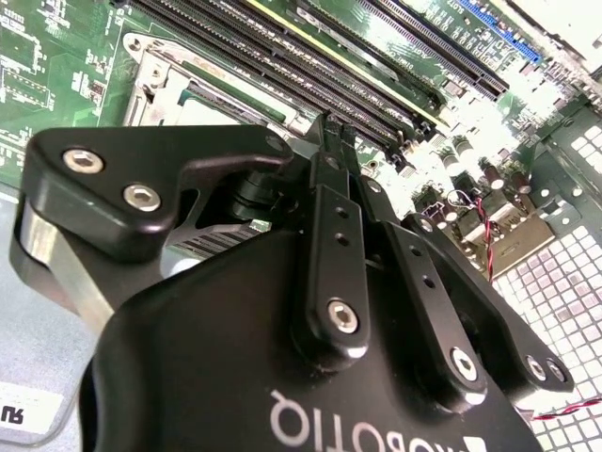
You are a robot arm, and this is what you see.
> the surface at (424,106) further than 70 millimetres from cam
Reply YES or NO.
YES.
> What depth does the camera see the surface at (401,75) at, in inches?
6.5
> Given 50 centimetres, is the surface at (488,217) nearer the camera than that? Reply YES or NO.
YES.
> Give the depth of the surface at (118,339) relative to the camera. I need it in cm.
5.7
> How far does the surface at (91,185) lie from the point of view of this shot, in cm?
7.1
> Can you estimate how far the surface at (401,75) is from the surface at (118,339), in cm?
15.4
